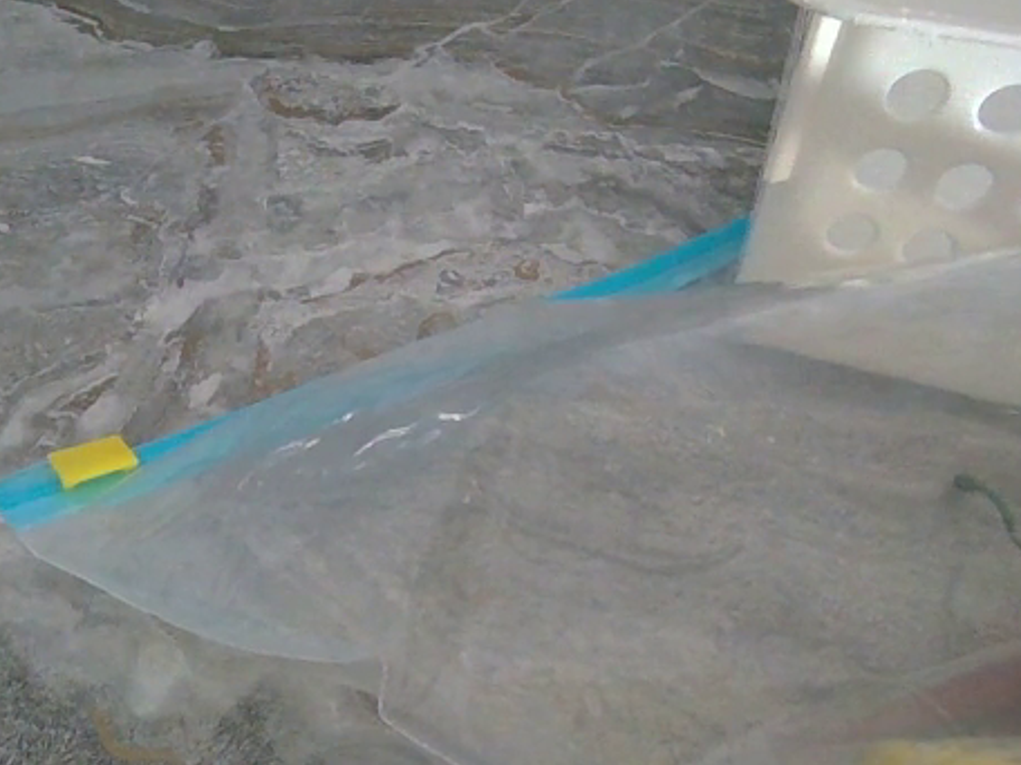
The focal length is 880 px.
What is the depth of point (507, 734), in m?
0.16
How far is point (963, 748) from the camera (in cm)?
15.5
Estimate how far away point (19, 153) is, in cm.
28.4
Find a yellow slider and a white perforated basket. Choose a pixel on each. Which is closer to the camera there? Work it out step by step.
Yellow slider: at (92, 461), depth: about 20.3 cm
White perforated basket: at (934, 112), depth: about 16.0 cm
Depths: 16.0 < 20.3
Closer: white perforated basket
